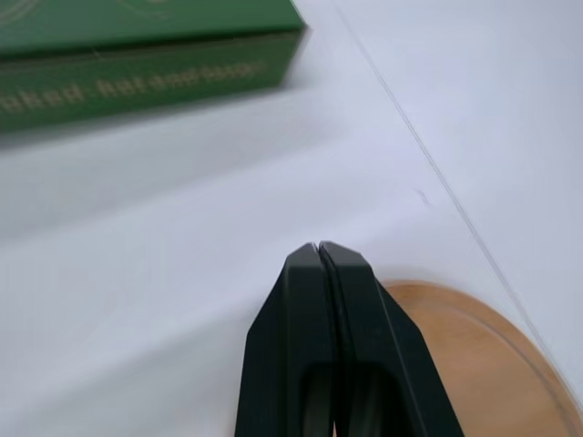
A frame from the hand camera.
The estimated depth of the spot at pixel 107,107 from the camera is 7 inches.
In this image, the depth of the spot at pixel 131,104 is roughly 7 inches.
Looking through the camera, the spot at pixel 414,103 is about 10 inches away.
